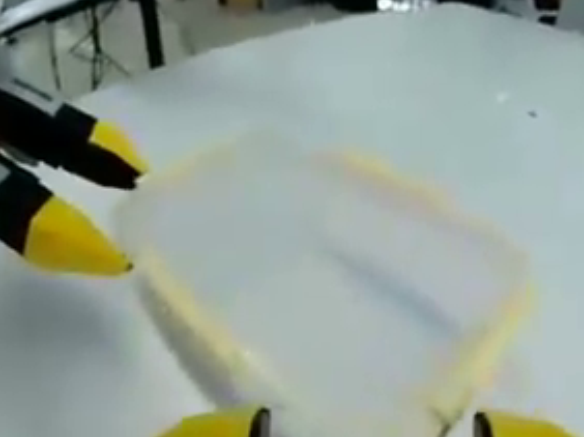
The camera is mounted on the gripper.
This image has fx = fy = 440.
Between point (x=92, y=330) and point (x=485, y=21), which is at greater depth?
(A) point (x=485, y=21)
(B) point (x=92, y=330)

(A)

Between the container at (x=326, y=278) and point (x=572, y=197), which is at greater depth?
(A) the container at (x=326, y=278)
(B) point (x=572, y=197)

(B)

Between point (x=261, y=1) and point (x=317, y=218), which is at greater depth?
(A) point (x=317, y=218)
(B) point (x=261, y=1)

(B)

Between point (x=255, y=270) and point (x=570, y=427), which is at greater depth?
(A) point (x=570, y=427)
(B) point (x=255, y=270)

(B)

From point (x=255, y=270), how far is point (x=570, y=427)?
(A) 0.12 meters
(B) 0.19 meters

(B)

